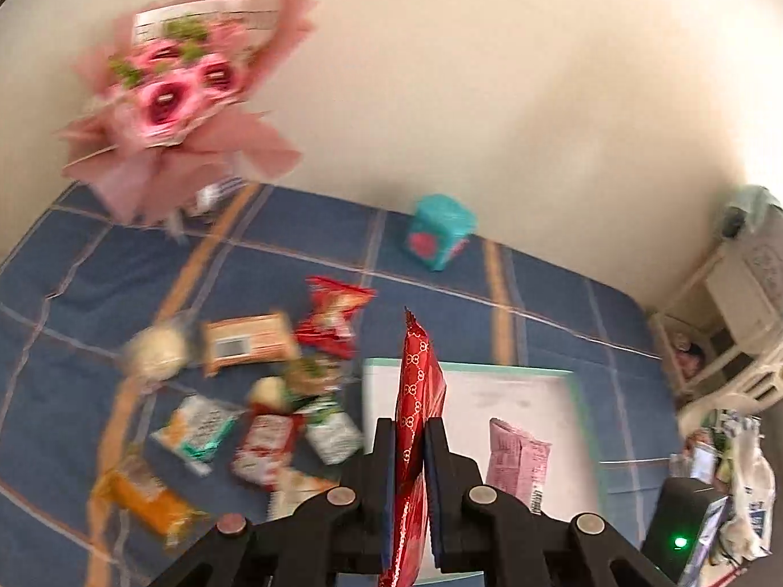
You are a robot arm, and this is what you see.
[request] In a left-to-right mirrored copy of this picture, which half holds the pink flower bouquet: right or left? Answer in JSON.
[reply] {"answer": "right"}
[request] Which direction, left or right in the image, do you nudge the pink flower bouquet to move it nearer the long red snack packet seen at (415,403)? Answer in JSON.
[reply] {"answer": "right"}
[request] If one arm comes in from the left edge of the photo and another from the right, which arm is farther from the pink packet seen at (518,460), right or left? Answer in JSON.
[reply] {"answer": "left"}
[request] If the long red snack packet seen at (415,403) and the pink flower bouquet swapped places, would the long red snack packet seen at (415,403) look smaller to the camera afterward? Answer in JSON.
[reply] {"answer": "yes"}
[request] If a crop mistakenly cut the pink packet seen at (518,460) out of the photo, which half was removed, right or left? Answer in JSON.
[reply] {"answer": "right"}
